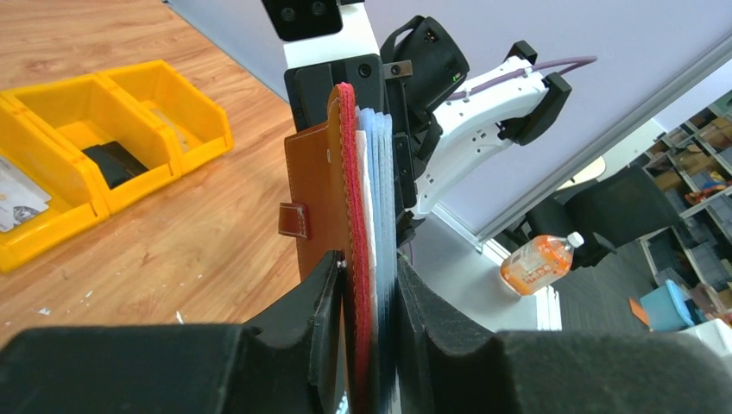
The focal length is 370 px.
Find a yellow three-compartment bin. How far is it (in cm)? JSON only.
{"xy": [133, 105], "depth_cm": 53.2}
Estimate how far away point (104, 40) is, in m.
0.686
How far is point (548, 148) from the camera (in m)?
0.821
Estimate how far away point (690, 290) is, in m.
3.841
